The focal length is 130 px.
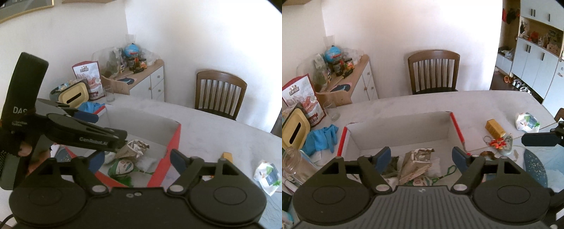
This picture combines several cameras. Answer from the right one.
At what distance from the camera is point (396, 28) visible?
86.1cm

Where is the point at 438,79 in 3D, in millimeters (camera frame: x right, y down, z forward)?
(160, -350, 1179)

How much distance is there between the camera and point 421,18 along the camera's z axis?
834mm

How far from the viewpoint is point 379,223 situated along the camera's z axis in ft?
0.116

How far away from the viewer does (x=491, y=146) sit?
1.187 feet

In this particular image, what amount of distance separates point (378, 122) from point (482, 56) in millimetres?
1274

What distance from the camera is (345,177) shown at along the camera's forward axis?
63 millimetres

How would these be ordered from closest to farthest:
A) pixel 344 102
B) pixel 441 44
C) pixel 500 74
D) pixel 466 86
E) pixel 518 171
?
pixel 518 171 → pixel 344 102 → pixel 441 44 → pixel 466 86 → pixel 500 74

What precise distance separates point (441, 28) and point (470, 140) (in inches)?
38.11

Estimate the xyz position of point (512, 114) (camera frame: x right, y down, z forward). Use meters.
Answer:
(0.385, -0.015, 0.462)

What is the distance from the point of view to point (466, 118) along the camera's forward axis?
455 millimetres

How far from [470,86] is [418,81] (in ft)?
2.000

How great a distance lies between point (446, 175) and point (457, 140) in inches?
3.82

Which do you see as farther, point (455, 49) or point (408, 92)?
point (408, 92)

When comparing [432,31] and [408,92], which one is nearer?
[432,31]

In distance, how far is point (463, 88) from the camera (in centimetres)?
137.4

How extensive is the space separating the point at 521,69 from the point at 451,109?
2.394 meters

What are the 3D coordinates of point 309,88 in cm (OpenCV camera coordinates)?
(-44.2, -11.4, 37.2)

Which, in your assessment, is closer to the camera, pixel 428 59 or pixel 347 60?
pixel 347 60

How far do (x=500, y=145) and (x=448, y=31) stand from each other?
39.87 inches

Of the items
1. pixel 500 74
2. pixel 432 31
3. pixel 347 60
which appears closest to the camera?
pixel 347 60

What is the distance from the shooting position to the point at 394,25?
0.838 m

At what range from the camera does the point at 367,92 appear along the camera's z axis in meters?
0.871
